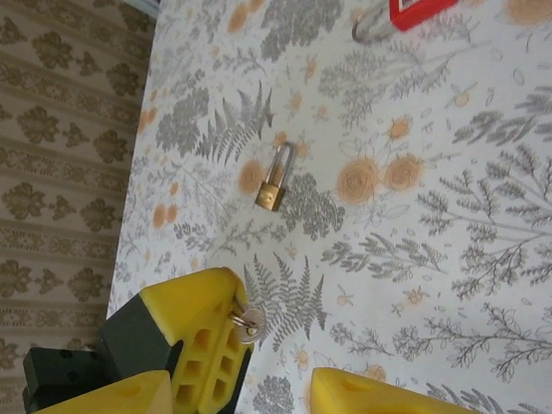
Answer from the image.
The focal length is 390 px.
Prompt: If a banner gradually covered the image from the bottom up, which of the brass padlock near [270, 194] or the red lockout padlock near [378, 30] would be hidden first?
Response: The brass padlock.

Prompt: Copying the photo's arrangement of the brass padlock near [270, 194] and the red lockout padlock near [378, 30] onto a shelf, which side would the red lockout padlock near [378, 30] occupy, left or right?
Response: Right.

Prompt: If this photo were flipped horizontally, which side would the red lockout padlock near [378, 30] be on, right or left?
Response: Left.

